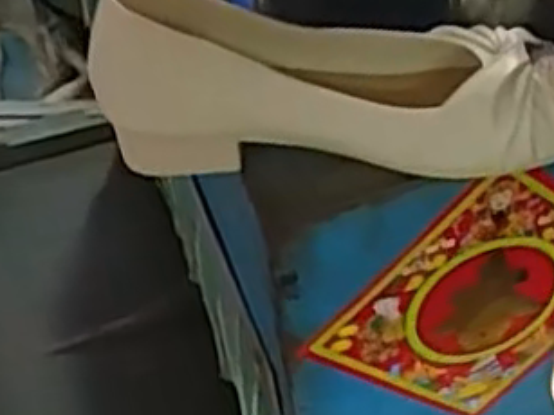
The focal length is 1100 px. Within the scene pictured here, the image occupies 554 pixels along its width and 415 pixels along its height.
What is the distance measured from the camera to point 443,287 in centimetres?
58.4

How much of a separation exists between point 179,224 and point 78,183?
30.7 cm

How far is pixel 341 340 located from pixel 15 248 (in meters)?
0.72

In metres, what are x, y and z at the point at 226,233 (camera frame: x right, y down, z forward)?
(-0.029, 0.015, 0.652)

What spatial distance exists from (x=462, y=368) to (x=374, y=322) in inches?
3.44

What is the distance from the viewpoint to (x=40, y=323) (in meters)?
1.10

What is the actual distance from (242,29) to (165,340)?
1.863 feet

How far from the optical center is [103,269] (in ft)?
4.17

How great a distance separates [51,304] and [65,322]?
3.0cm

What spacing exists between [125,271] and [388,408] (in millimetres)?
672

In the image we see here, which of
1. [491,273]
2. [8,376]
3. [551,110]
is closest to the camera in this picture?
[551,110]

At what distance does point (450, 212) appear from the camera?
0.54m

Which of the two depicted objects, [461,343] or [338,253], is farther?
[461,343]

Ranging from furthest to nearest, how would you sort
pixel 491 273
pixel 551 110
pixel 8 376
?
1. pixel 8 376
2. pixel 491 273
3. pixel 551 110

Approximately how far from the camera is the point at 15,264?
1233mm

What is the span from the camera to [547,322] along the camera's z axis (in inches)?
24.98

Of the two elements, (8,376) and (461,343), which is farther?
(8,376)

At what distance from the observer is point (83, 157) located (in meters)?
1.26

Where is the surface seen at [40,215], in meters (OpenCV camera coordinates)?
(-0.256, 0.009, 1.245)

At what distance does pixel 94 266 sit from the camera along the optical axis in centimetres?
126.9

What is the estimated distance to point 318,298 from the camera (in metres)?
0.56

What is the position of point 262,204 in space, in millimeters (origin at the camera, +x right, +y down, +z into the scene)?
(-7, -1, 530)

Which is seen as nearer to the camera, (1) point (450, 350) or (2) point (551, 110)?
(2) point (551, 110)
